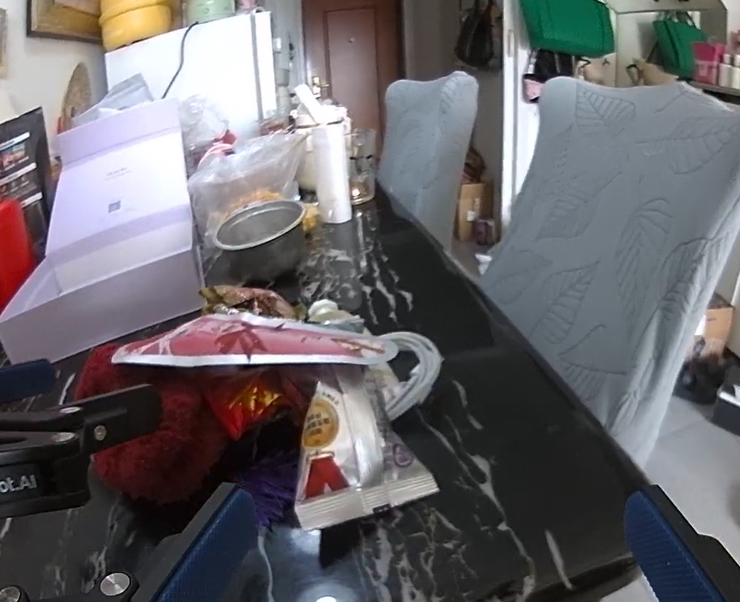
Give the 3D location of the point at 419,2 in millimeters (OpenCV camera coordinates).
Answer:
(302, -2538, 3177)

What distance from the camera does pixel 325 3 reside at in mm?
3415

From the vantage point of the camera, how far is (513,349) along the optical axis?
294mm

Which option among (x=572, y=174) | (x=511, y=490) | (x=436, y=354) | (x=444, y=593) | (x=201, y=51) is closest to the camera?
(x=444, y=593)

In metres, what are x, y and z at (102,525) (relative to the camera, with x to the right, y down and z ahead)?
(-0.150, 0.112, 0.188)

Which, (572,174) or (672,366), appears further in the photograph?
(572,174)

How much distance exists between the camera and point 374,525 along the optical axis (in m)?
0.181

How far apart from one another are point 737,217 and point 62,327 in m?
0.656

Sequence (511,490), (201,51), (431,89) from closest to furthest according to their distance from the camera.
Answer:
(511,490) < (431,89) < (201,51)

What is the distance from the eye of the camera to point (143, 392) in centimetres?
15.3

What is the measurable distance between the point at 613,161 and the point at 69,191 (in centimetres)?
79.0

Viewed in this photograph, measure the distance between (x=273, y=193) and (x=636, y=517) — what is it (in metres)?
0.532

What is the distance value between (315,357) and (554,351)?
1.468ft

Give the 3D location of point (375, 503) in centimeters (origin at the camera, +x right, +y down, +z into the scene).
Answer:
(0.1, 8.8, 18.3)

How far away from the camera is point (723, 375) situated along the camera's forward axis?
1.119 m

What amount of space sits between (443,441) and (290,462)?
81 millimetres

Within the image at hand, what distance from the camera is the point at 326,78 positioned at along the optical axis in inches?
146.80

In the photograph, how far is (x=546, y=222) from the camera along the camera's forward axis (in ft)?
2.069

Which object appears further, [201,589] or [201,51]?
[201,51]

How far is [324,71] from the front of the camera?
3704 millimetres

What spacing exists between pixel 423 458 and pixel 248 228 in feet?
1.118

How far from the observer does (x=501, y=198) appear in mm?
2172

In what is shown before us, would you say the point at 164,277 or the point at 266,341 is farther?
the point at 164,277
